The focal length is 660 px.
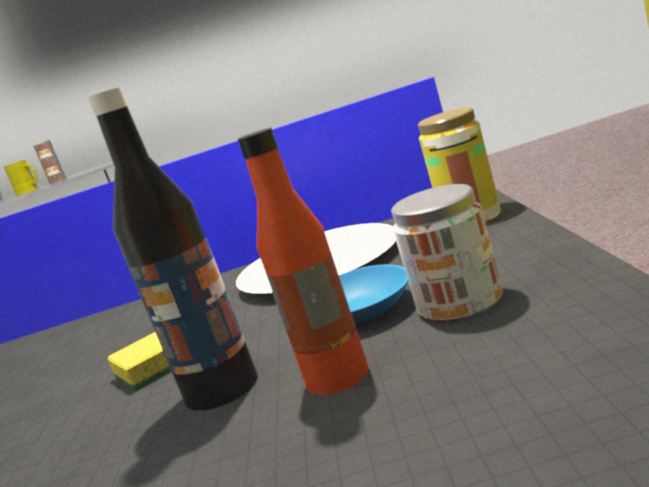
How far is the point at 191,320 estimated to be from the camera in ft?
1.944

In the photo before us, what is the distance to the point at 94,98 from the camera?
562 millimetres

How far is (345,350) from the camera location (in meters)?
0.567

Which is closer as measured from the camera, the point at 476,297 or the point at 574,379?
the point at 574,379

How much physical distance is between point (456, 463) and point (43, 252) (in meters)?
1.105

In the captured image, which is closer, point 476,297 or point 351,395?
point 351,395

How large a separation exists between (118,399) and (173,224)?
243 mm

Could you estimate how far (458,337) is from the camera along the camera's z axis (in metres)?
0.599

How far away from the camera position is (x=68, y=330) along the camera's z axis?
40.42 inches

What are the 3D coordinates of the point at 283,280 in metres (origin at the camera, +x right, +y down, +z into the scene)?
(-0.034, 0.031, 0.547)

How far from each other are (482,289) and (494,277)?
0.021 m

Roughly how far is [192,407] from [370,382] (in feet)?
0.581

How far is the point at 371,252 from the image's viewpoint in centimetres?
88.7

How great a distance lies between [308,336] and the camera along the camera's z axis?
1.834 feet

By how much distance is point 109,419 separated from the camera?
666mm

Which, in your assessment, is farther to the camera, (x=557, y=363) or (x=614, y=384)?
(x=557, y=363)

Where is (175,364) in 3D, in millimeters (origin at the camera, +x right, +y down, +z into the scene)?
(-139, 113, 611)
